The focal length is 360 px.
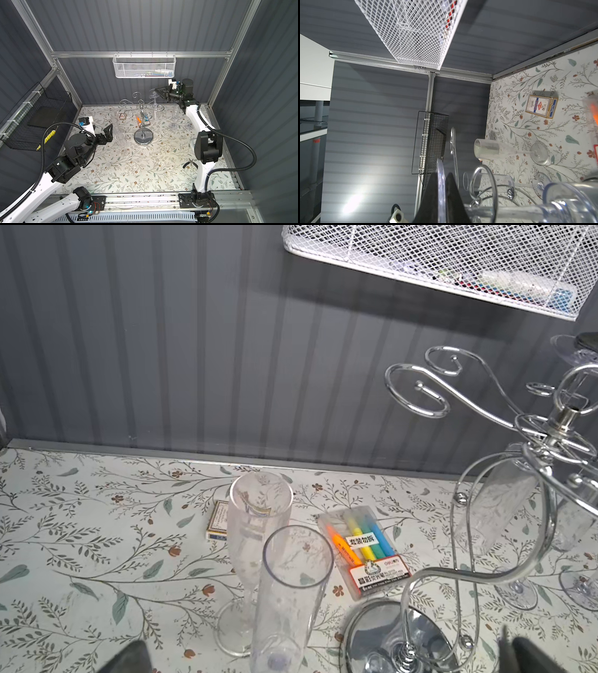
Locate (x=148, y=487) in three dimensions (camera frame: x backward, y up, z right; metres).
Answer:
(-0.579, -0.057, -0.232)

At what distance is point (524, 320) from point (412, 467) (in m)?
0.330

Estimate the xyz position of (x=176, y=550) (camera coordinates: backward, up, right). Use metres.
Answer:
(-0.500, -0.130, -0.166)

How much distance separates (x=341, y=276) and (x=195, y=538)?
413mm

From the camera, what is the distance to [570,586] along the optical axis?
554 mm

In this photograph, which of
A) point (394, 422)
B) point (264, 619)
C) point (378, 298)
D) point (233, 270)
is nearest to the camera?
point (264, 619)

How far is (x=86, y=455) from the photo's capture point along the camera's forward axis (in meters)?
0.611

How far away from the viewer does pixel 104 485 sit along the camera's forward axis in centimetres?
56.7

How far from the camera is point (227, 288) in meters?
0.525

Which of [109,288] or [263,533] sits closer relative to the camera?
[263,533]

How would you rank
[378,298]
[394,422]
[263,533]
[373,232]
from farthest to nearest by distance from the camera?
[394,422], [378,298], [373,232], [263,533]

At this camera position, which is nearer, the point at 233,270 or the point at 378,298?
the point at 233,270

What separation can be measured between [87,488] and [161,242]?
0.343m

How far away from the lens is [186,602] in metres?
0.447

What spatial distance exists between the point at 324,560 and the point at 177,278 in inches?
17.45

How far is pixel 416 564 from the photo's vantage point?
0.543 meters

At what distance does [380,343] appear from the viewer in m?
0.587

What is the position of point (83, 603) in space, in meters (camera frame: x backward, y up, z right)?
(-0.429, -0.167, -0.246)

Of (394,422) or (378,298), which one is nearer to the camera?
(378,298)

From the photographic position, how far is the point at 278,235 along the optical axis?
19.22 inches

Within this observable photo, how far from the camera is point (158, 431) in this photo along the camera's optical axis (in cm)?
65.7

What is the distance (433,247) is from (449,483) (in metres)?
0.446

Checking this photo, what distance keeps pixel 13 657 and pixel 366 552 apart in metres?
0.420
